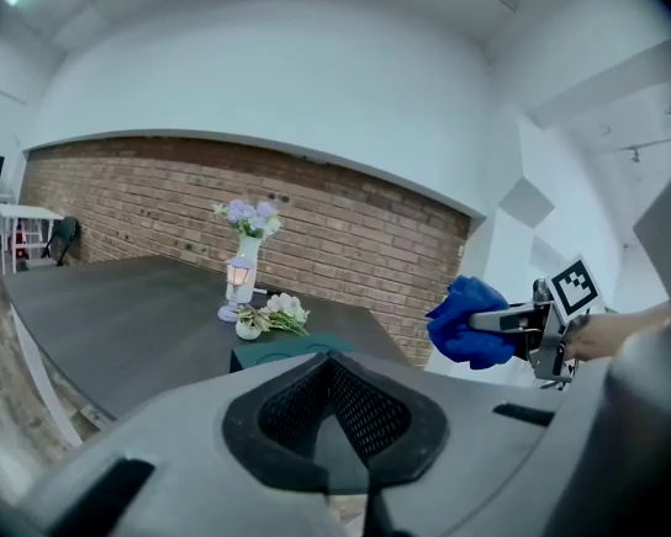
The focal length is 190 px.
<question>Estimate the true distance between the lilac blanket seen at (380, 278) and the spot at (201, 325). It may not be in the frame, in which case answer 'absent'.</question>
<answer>absent</answer>
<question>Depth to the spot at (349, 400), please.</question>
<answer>Close to 8.2 centimetres.</answer>
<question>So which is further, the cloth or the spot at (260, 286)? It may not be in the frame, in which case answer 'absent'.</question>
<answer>The spot at (260, 286), it's more distant.</answer>
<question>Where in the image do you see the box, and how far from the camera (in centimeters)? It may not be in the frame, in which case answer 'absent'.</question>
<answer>(288, 347), 32.2 centimetres</answer>
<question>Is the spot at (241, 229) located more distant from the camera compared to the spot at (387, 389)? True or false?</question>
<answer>True.</answer>
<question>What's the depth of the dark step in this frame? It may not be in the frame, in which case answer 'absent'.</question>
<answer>absent</answer>
